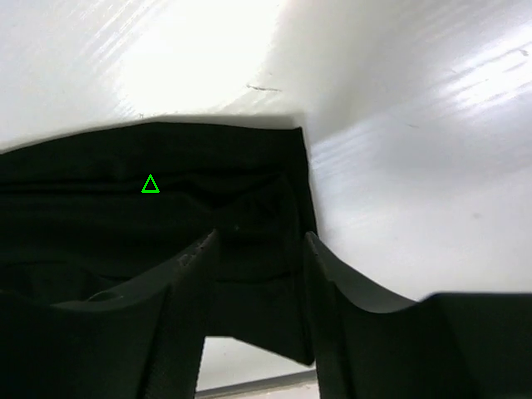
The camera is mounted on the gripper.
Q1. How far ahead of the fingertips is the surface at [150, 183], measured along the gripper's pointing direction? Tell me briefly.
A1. Looks like 52 mm.

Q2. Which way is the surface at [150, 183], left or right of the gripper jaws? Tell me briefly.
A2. Left for the surface at [150, 183].

